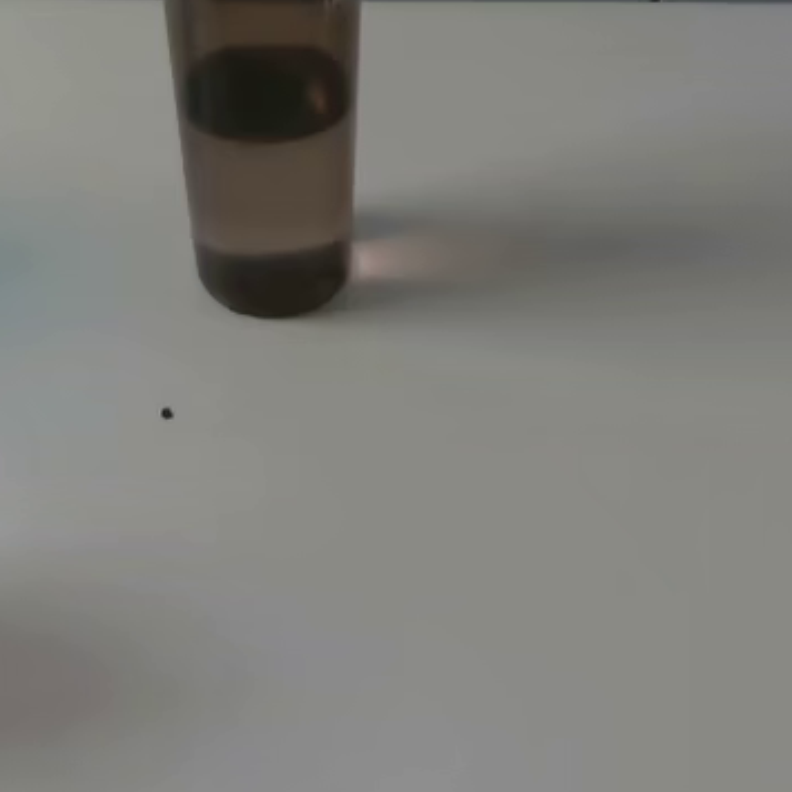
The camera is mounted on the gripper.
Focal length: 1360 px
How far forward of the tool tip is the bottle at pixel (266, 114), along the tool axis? About 34.8 centimeters
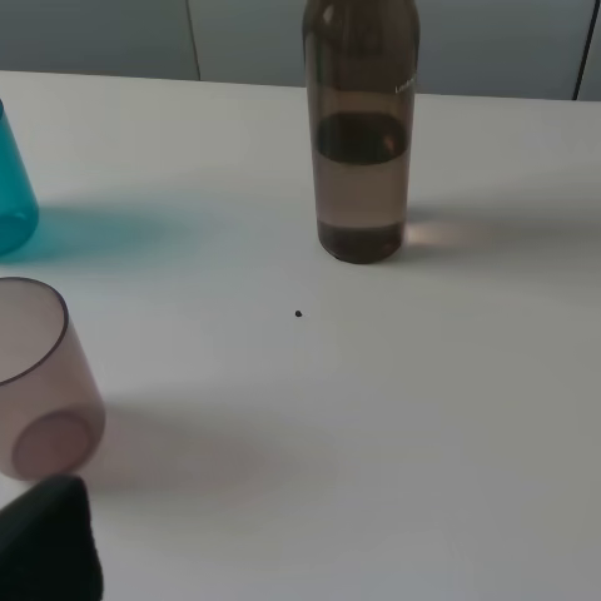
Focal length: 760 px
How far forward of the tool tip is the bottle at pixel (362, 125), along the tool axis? About 34.2 centimeters
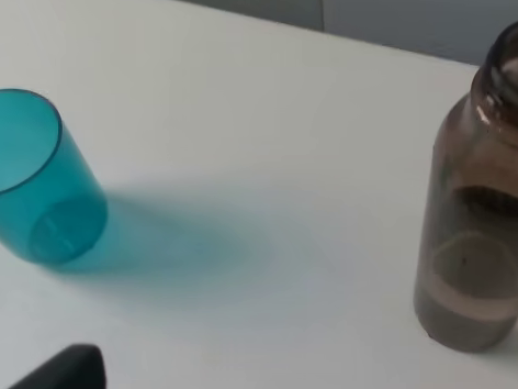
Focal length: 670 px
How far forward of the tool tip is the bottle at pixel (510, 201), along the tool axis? About 12.7 centimeters
